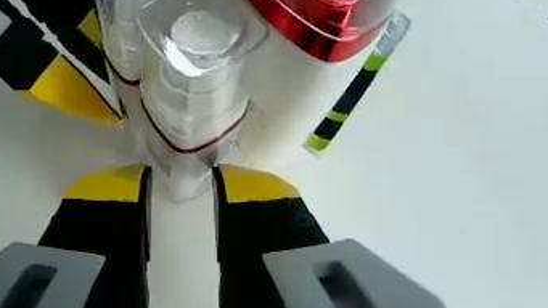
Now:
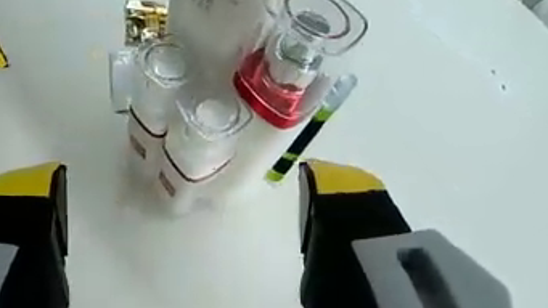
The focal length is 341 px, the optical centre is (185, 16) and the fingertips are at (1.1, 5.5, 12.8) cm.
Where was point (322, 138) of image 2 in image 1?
[374, 92]
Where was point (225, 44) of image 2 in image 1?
out of view
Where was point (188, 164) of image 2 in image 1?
[174, 122]
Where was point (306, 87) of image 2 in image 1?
out of view
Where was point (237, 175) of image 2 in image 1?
[262, 143]
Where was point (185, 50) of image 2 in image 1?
out of view
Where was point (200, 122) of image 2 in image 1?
[180, 46]
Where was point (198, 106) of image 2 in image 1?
[176, 21]
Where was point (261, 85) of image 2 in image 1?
out of view
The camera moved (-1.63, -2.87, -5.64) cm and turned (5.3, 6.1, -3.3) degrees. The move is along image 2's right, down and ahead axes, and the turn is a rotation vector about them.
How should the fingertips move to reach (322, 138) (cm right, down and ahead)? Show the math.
Match in image 1: (374, 92)
Lens distortion: too large to triangulate
Estimated depth ≈ 26.7 cm
Right of the camera ≈ 12.0 cm
Down from the camera ≈ 10.6 cm
Offset = (right, down, depth) − fingertips = (12.0, 10.6, 26.7) − (1.1, 5.5, 12.8) = (10.9, 5.1, 13.9) cm
Between the fingers? no
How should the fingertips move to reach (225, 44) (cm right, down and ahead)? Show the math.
Match in image 1: out of view, so can't triangulate
Estimated depth ≈ 15.7 cm
Right of the camera = (x − centre x) × depth / focal length = (225 − 185) × 15.7 / 341 = 1.8 cm
Down from the camera = (y − centre y) × depth / focal length = (44 − 16) × 15.7 / 341 = 1.3 cm
Offset = (right, down, depth) − fingertips = (1.8, 1.3, 15.7) − (1.1, 5.5, 12.8) = (0.7, -4.2, 2.9) cm
Between the fingers? no
